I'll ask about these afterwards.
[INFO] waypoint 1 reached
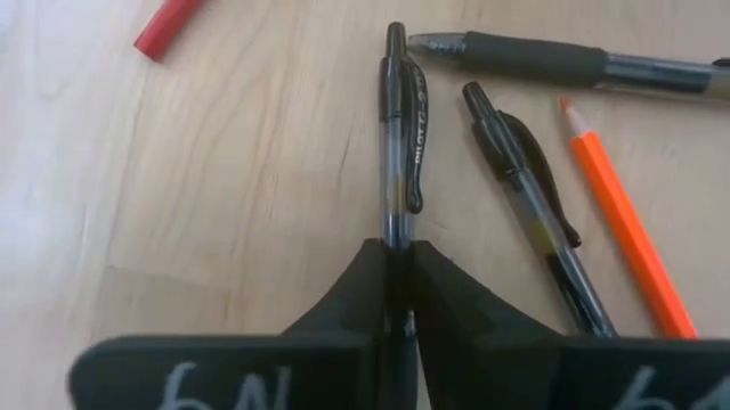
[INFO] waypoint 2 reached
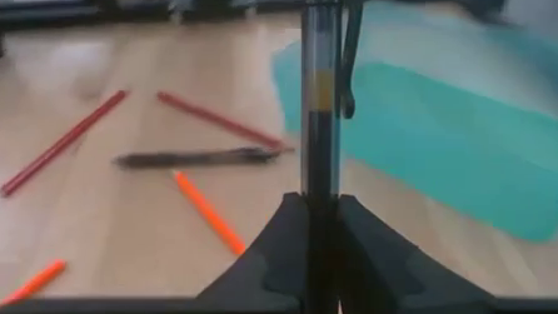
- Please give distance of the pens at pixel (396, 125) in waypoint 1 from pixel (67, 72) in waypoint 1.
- Approximately 8.5cm.
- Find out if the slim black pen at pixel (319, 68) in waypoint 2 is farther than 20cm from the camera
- Nope.
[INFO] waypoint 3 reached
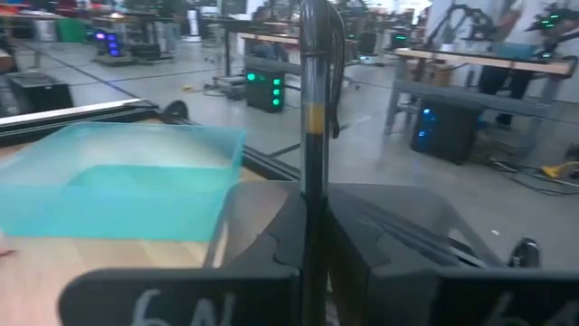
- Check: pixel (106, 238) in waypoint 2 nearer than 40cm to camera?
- Yep.
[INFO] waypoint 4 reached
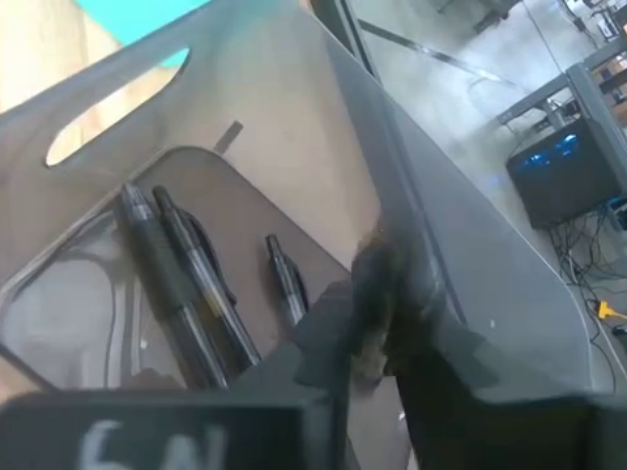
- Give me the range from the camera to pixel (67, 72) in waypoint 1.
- It's roughly 9.4cm from the lens.
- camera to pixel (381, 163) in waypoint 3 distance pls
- 250.5cm from the camera.
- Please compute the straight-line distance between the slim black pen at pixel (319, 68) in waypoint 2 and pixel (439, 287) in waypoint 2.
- I'd say 5.1cm.
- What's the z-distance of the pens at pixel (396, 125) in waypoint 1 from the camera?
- Around 8.5cm.
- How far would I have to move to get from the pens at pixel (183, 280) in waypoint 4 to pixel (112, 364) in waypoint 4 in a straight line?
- I'd say 3.8cm.
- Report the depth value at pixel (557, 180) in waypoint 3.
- It's 231.8cm away.
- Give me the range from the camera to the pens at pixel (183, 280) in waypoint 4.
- The depth is 16.3cm.
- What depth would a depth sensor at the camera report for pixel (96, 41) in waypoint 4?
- Close to 19.0cm.
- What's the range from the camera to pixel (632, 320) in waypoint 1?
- About 8.3cm from the camera.
